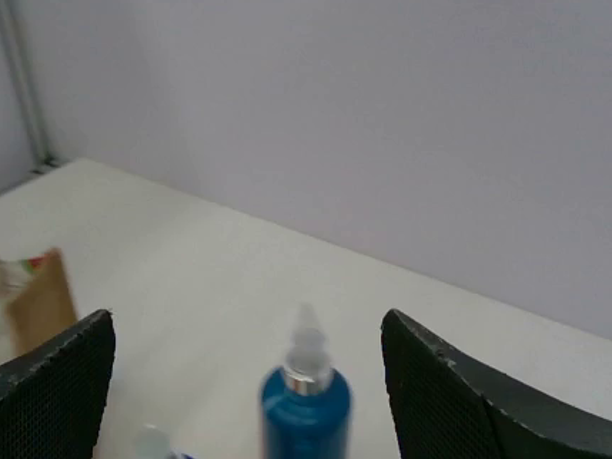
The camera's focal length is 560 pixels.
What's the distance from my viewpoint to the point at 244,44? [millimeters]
629 millimeters
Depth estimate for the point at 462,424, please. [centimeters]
9.4 centimeters
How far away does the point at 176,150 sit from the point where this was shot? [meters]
0.770 meters
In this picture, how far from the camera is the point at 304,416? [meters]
0.315 meters
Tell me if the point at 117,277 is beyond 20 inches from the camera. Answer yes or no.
Yes
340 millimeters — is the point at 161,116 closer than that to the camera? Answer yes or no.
No
